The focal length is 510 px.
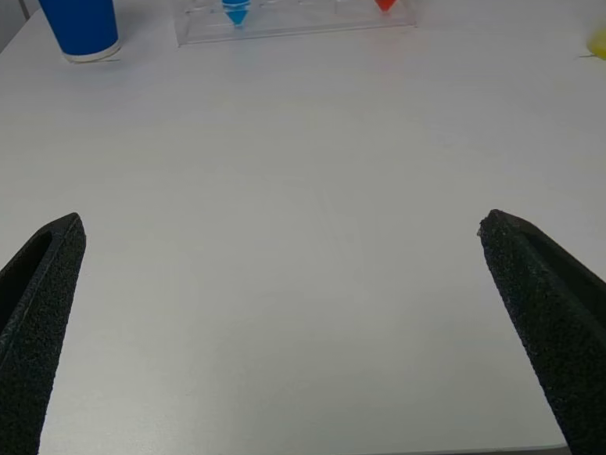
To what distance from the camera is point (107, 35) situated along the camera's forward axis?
48.2cm

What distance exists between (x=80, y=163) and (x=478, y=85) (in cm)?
32.1

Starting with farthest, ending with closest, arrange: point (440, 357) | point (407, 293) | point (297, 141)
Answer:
point (297, 141)
point (407, 293)
point (440, 357)

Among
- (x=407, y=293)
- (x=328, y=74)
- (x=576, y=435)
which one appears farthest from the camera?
(x=328, y=74)

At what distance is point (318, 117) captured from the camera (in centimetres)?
40.0

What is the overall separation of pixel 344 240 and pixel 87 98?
28.4 cm

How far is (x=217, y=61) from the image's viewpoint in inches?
18.92

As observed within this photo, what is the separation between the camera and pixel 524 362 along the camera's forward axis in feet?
0.79

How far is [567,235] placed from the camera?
301mm

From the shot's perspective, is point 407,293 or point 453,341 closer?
point 453,341

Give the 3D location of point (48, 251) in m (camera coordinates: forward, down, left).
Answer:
(0.098, 0.005, 0.052)

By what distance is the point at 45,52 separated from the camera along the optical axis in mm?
511

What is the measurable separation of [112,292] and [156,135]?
0.16 meters

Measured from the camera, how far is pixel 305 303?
26.7 cm

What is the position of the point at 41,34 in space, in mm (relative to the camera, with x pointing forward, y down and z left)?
(552, -222, 299)

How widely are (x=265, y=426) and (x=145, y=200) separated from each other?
0.588 ft

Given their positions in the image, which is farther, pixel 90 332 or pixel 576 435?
pixel 90 332

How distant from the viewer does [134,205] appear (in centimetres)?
32.7

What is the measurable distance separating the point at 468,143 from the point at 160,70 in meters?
0.28

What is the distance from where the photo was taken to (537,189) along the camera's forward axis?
1.090ft

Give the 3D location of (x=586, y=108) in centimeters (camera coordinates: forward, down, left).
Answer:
(40.0, -8.8, -20.9)

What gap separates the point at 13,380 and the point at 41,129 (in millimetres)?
381

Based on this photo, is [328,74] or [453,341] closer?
[453,341]
